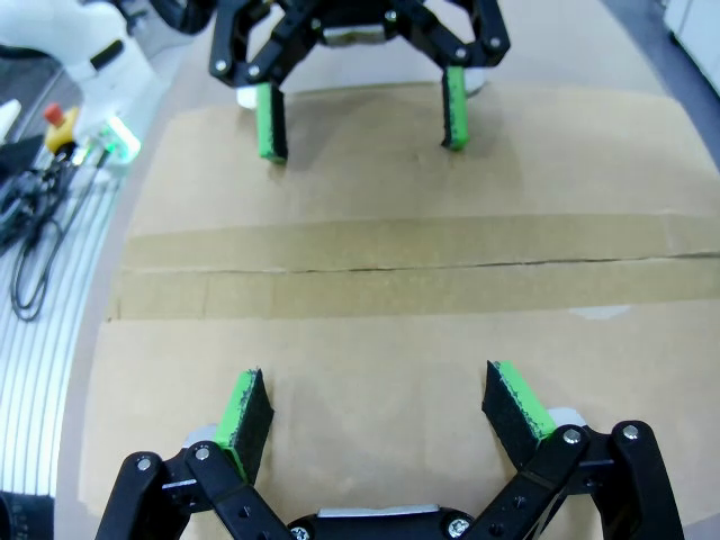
Euclidean point (222, 242)–point (404, 349) (centimeters):
10
Euclidean point (493, 326)–point (712, 272) (centimeters):
13
Euclidean point (255, 456)–point (709, 388) (centimeters):
19
less depth (point (493, 326) vs point (255, 456)):
point (255, 456)
point (222, 242) observed depth (centimeters):
20
depth to point (404, 349) (centimeters):
16
